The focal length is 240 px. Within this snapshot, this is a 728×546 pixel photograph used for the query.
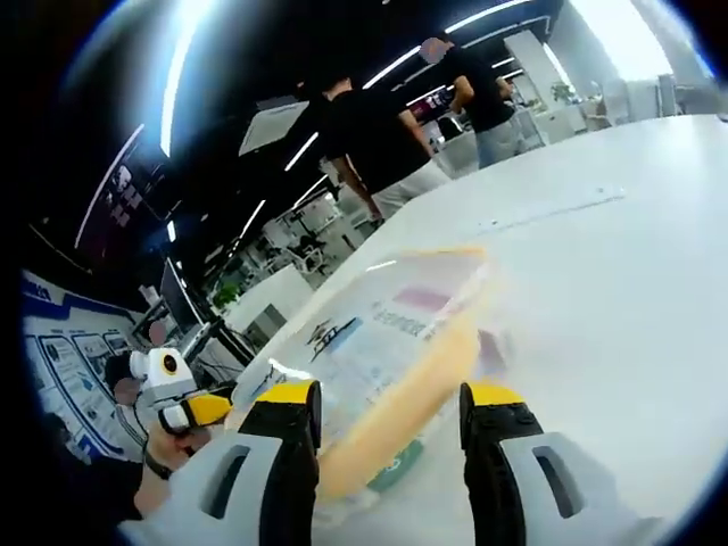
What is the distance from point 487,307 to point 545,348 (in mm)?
85

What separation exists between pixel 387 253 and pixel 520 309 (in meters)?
0.414

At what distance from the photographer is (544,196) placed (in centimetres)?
30.4

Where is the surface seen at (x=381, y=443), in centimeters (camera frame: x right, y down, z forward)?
(-0.2, 8.3, 9.9)

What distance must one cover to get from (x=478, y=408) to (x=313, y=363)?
0.133 metres

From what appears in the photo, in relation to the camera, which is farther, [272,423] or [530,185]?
[530,185]

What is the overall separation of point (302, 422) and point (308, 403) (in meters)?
0.015

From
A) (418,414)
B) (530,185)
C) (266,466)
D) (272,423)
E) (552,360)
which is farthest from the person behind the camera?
(530,185)

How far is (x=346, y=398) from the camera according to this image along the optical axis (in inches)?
4.74

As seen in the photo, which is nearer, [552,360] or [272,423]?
[272,423]

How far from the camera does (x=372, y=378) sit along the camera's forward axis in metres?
0.124

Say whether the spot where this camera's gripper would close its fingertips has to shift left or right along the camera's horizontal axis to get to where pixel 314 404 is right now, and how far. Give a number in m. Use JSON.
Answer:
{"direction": "left", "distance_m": 0.042}

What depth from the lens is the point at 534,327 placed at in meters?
0.173

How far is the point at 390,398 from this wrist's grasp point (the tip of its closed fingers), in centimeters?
2.4

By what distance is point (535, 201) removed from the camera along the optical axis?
0.310 m

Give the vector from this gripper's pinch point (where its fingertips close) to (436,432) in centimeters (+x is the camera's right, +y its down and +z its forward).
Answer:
(2.8, 6.7, 3.0)

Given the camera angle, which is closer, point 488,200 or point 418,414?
point 418,414

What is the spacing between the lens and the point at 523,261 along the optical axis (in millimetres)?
241

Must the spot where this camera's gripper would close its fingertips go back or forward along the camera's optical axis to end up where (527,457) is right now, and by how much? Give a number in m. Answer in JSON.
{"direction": "back", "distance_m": 0.080}

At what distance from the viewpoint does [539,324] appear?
17.0cm

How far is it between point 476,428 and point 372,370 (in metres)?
0.073

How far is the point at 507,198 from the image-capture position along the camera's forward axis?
38.1cm

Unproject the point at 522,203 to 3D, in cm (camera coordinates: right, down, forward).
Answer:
(22.2, -12.1, 33.5)

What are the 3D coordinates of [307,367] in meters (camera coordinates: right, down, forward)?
(-0.062, 0.071, 0.172)

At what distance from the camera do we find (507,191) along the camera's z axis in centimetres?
40.4

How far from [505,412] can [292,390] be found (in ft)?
0.294

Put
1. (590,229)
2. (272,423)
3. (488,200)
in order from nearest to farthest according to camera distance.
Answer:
(272,423) < (590,229) < (488,200)
